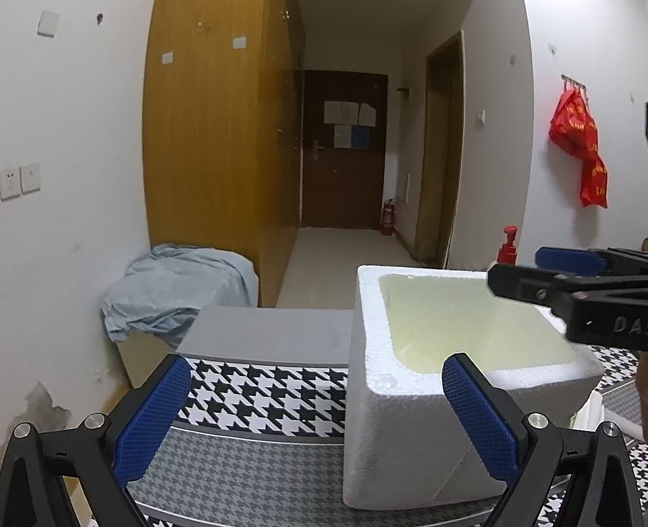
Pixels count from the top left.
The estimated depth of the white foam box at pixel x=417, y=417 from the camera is 5.7 inches.
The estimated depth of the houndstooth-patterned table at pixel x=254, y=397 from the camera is 13.1 inches.
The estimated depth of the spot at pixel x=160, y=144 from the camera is 47.6 inches.
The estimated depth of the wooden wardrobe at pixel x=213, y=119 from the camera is 46.5 inches.
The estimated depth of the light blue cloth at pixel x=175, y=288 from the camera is 42.7 inches.
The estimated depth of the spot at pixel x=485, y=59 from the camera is 53.7 inches.
